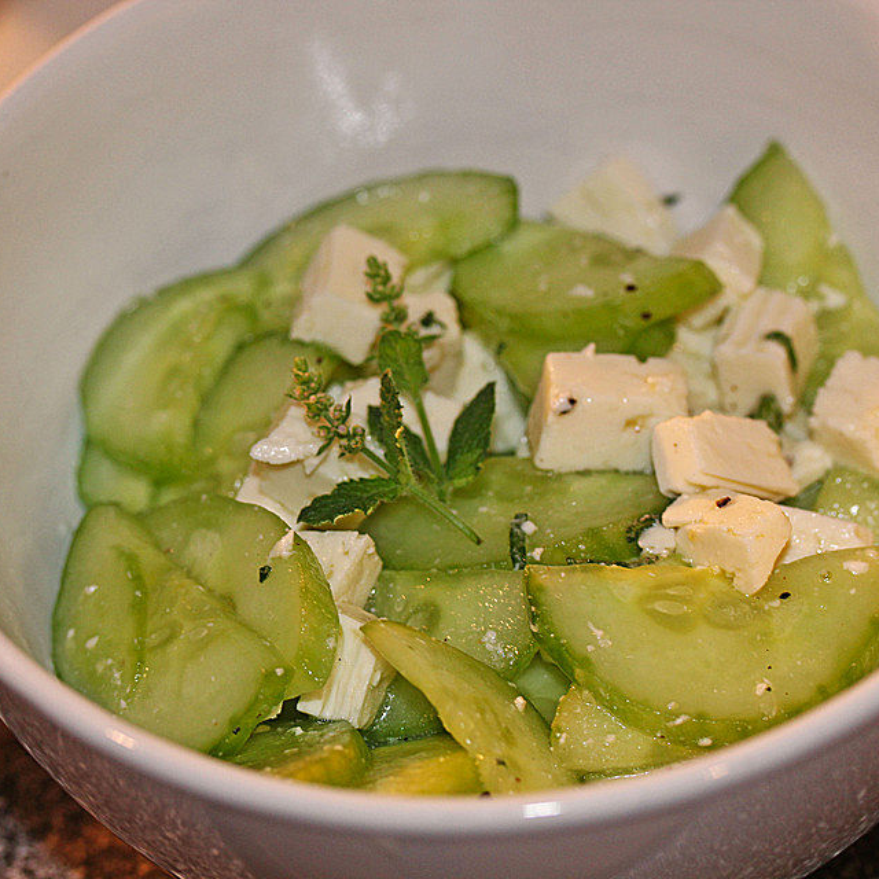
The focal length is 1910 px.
I want to know how far the cucumber salad at (506, 486) is from the mint leaf at (471, 437). Report lengths in mm.
Answer:
10
If I'm looking through this camera, how far away is the mint sprig, in mm?
Answer:
261
Please tell me the depth of the cucumber salad as seen from the camera. Report lengths in mm.
Answer:
272
Give me the depth of the mint leaf at (471, 437). Report lengths in mm.
Answer:
267
Which one's further back, the cucumber slice at (718, 639) or pixel (625, 390)?
Answer:
pixel (625, 390)
i need the depth for pixel (355, 272)
Report lengths in mm.
Answer:
289
Give the depth of the feta cheese cube at (600, 409) relative to the camera. Report lengths in mm.
Answer:
267
